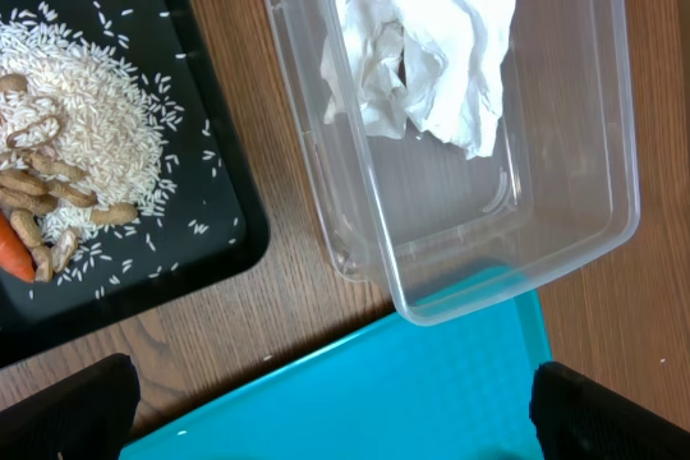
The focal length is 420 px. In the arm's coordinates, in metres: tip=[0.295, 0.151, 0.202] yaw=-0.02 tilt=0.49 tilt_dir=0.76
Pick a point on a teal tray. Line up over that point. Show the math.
Teal tray: pixel (413, 391)
Spot straight below the gripper: (229, 244)
Error right in the picture ≈ 0.150 m
Error up in the picture ≈ -0.134 m
Picture right, in the arm's axes = (cos(yaw), sin(yaw)) = (cos(-0.02), sin(-0.02)) = (1.000, -0.020)
Picture up, in the arm's axes = (-sin(yaw), cos(yaw)) = (0.020, 1.000)
Move = error right × picture right + error up × picture up = 0.150 × (1.000, -0.020) + (-0.134) × (0.020, 1.000) = (0.147, -0.137) m
Target = tip + move = (0.295, 0.151) + (0.147, -0.137) = (0.442, 0.014) m
Length of the move = √(0.147² + (-0.137)²) = 0.201 m
Lined up to begin with (within 0.02 m)? 0.201 ≥ 0.02, so no
